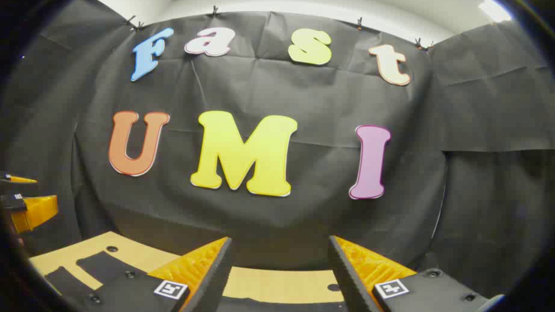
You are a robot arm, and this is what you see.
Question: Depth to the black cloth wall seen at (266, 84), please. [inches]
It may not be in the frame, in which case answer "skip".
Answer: I'd estimate 27.1 inches.

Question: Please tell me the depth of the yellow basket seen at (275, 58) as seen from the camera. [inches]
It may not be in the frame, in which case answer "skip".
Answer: skip

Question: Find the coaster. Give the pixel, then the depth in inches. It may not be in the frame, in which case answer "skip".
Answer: skip

